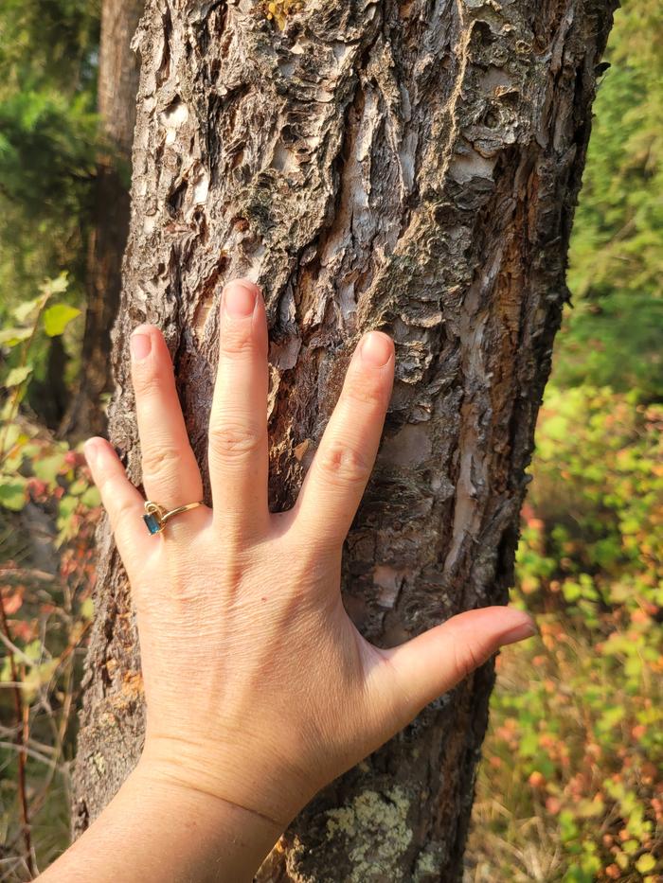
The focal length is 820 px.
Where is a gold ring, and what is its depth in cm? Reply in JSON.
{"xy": [162, 515], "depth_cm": 26.3}
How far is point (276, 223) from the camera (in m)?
0.250
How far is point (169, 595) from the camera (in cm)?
26.1
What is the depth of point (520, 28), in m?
0.235
